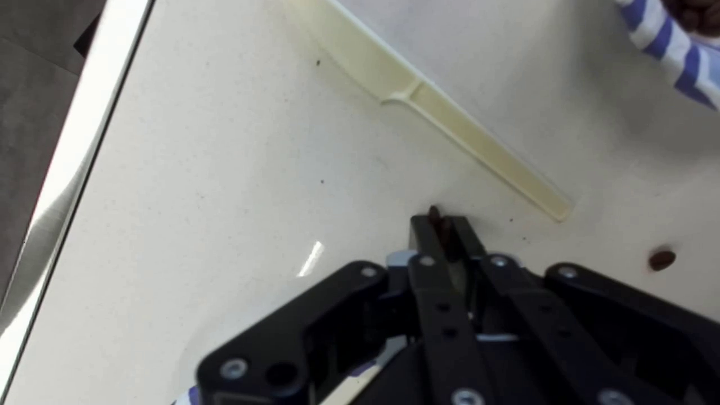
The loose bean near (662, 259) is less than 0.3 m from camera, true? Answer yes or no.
Yes
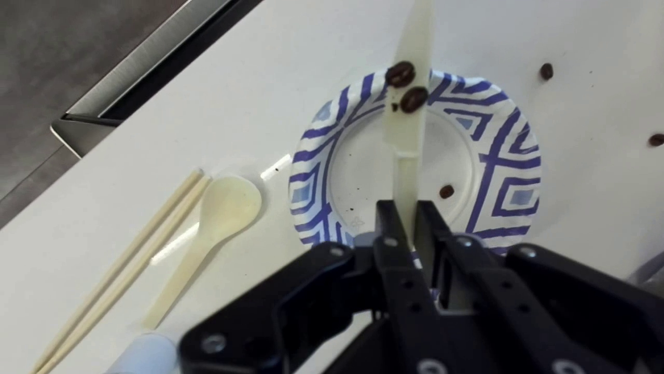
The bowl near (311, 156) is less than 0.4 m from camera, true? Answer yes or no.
Yes
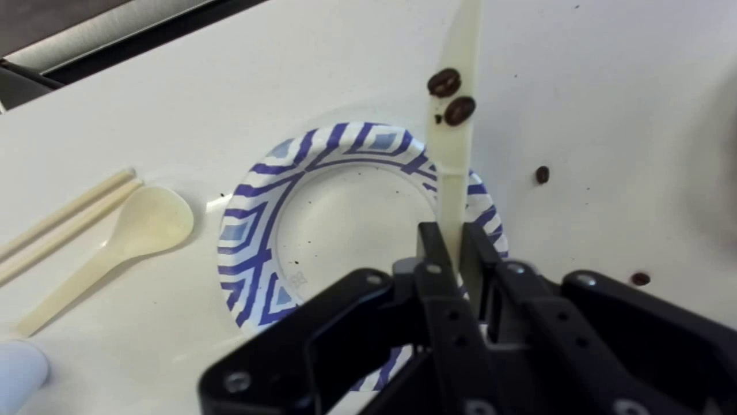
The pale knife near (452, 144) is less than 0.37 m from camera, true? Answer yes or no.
Yes
